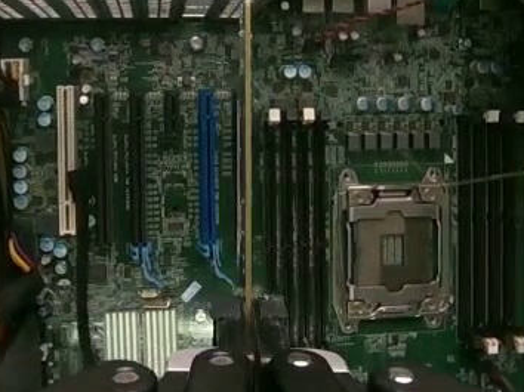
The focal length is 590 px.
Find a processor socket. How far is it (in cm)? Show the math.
Position in the image: (391, 271)
Edge pixels: (390, 186), (393, 317)
Size in pixels = sqrt((393 - 390)**2 + (317 - 186)**2) = 131 px
Physical size ~ 8.2 cm
Depth = focal length * physical size / size in pixels = 590 * 8.2 / 131 = 36.9 cm
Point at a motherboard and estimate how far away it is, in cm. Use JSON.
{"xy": [310, 153], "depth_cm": 35.7}
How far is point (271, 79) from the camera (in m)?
0.356
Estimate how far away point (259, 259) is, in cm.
35.6
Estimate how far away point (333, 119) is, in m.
0.360
